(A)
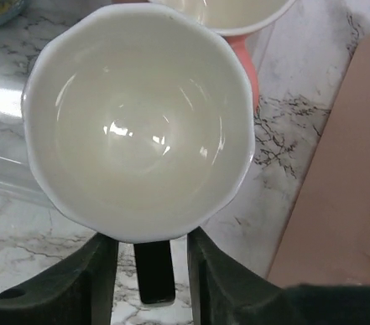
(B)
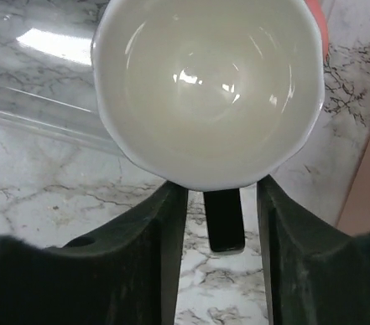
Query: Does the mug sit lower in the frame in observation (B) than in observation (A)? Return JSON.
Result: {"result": "no"}
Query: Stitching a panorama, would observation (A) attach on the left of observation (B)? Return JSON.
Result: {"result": "no"}
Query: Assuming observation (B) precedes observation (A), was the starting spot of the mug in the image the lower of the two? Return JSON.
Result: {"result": "no"}
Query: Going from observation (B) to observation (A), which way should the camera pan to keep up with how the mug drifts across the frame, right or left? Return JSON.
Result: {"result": "left"}
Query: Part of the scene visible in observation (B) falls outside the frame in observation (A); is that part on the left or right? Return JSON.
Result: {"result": "left"}
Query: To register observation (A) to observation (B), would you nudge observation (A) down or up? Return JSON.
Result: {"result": "up"}
